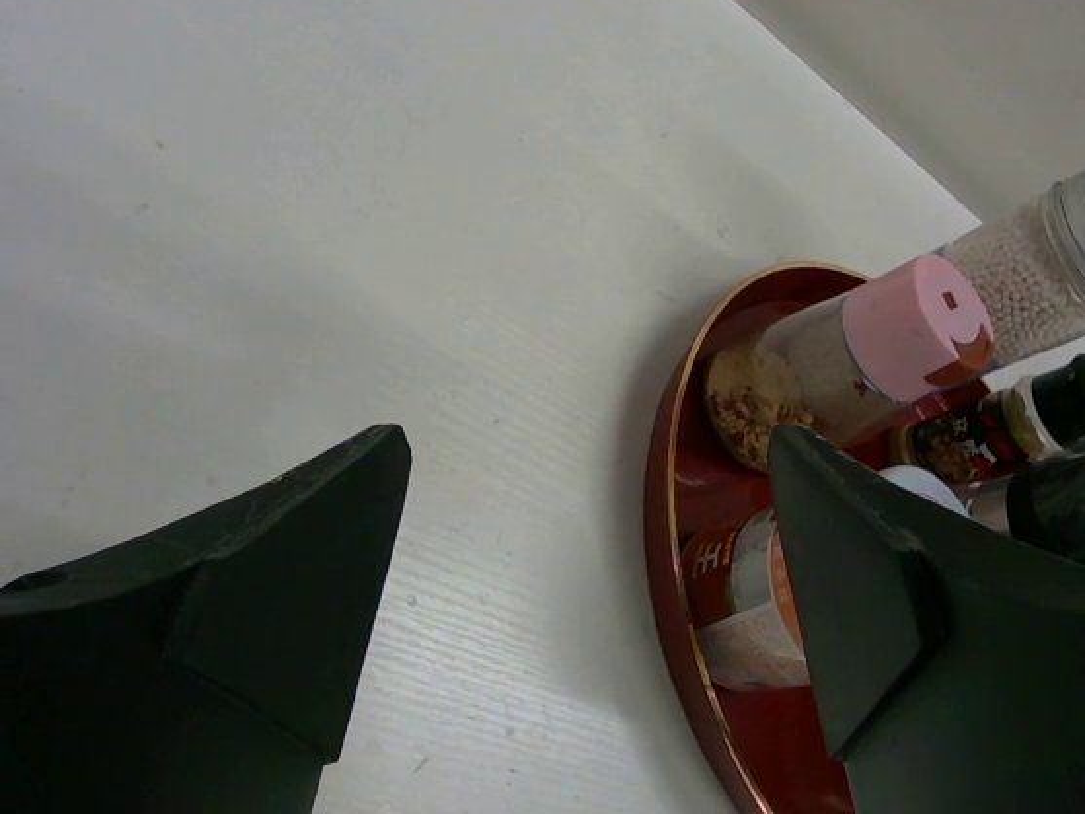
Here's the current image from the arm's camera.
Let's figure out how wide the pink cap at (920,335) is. 5.2cm
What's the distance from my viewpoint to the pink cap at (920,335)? 26.2cm
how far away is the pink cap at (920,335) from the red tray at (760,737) 16.0cm
